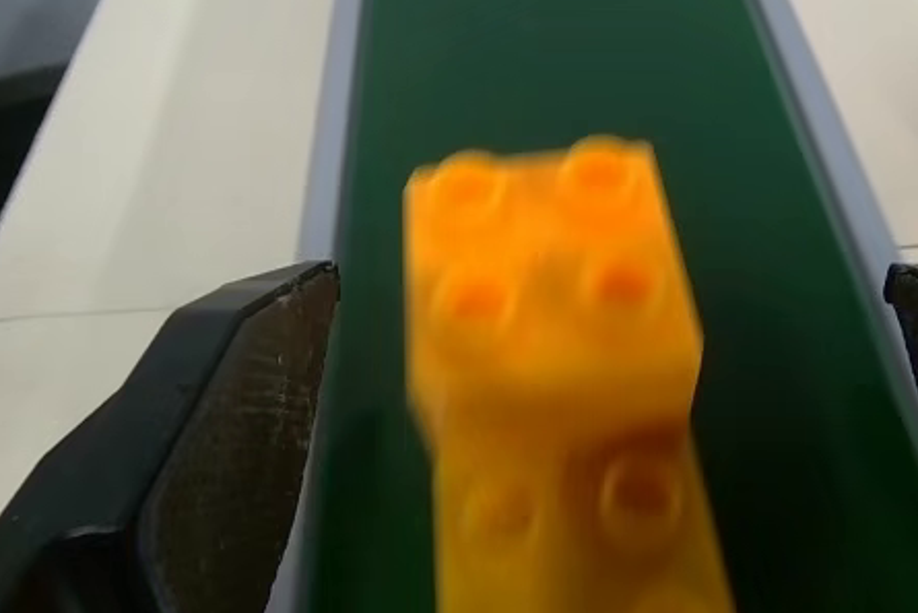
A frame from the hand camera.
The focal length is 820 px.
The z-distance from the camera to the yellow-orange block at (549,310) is 9.1 centimetres.
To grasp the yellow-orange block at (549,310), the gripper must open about 3.2 centimetres.
